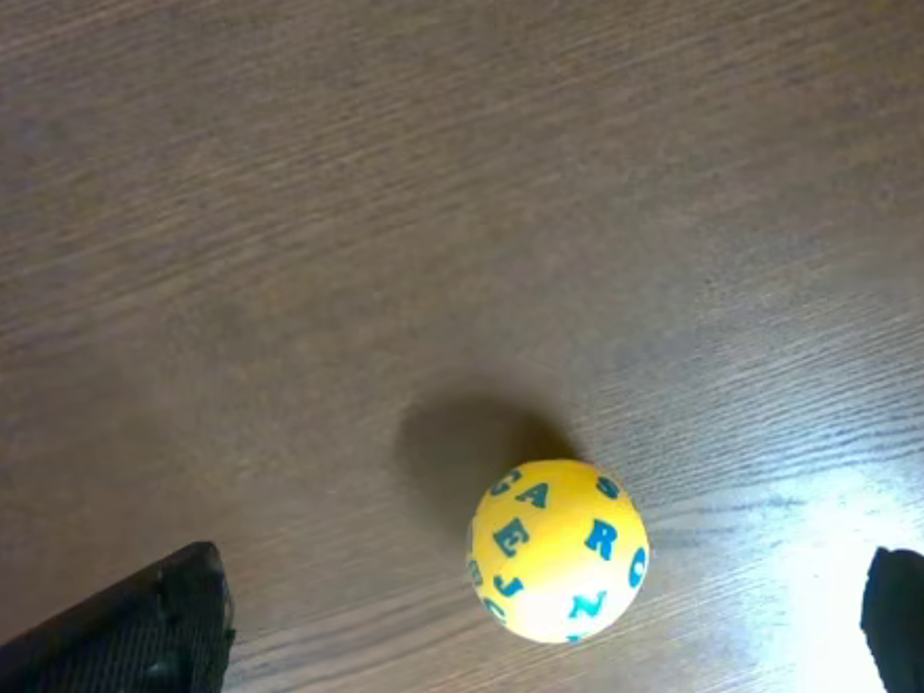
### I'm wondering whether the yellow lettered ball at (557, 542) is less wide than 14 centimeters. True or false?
true

